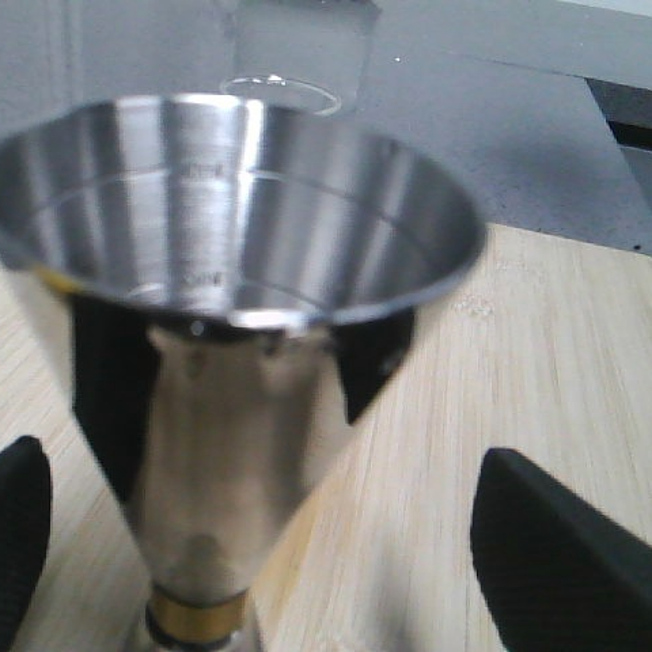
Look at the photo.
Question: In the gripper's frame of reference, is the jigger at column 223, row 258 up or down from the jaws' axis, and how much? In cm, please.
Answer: The up/down offset of the jigger at column 223, row 258 from the tool axis, in the gripper frame, is 3.7 cm up.

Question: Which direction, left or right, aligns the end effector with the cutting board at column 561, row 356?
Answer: To line up with the cutting board at column 561, row 356, the gripper must shift right.

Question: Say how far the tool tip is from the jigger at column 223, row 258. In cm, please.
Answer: From the fingertips, the distance to the jigger at column 223, row 258 comes to 4.1 cm.

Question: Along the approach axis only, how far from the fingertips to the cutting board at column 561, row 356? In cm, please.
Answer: Along where the gripper points, the separation between its tips and the cutting board at column 561, row 356 is 12.6 cm.

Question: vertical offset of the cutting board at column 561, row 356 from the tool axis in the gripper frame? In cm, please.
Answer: In the gripper frame, the vertical correction needed to align with the cutting board at column 561, row 356 is 3.5 cm down.

